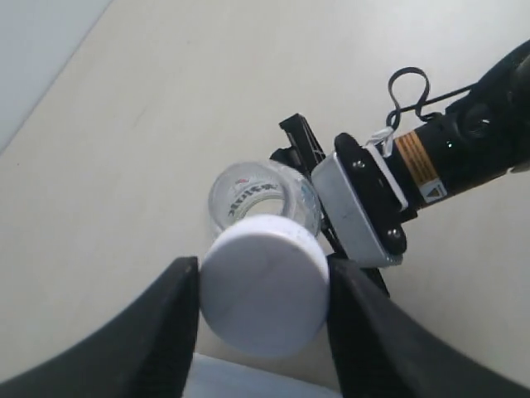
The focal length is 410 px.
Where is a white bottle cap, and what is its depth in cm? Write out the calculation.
Pixel: (263, 269)
Edge pixels: (200, 286), (328, 286)
Size in the image = 328 - 200 = 128 px
True size ≈ 3.5 cm
Depth = focal length × true size / size in the image = 410 × 3.5 / 128 = 11.2 cm
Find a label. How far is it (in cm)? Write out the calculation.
Pixel: (426, 177)
Edge pixels: (404, 135), (437, 199)
Size in the image = √((437 - 404)² + (199 - 135)²) = 72 px
True size ≈ 4.9 cm
Depth = focal length × true size / size in the image = 410 × 4.9 / 72 = 27.9 cm
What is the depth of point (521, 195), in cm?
39.3
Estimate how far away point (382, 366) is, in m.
0.078
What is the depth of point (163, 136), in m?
0.478
